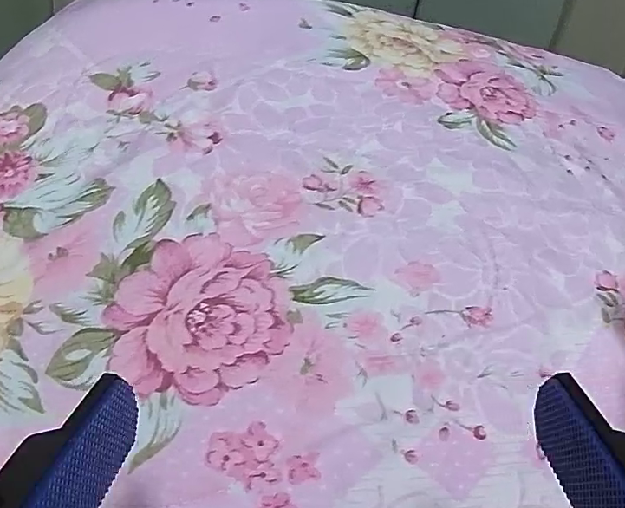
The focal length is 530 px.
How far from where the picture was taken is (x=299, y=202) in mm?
258

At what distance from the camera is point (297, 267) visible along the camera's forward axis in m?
0.230

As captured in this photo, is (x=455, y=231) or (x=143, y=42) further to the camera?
(x=143, y=42)

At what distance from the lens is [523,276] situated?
0.811 ft

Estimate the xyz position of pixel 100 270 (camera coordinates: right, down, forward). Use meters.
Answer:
(-0.089, 0.007, 0.213)

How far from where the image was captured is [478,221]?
0.269 m

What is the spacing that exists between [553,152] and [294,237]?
0.198m

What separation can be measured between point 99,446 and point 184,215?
15.7cm

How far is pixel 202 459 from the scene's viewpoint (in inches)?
6.60

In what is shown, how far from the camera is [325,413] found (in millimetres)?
186

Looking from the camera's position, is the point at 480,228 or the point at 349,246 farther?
the point at 480,228

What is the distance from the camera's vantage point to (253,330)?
20.5 centimetres

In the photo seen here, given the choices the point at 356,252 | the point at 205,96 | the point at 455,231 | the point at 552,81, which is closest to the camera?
the point at 356,252

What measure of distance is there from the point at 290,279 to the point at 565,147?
230 millimetres

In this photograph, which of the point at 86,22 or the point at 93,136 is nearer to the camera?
the point at 93,136

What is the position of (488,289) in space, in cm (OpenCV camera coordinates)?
(8.1, 1.7, 23.8)

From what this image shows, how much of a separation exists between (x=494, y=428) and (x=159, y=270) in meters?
0.149

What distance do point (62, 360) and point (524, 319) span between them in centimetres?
19.5

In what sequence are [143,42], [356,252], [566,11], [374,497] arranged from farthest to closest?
1. [566,11]
2. [143,42]
3. [356,252]
4. [374,497]

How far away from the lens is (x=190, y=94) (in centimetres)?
30.3

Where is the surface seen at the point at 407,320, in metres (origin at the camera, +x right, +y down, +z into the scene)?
(0.040, 0.028, 0.220)

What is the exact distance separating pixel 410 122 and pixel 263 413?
0.208m

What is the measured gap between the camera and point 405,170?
288mm
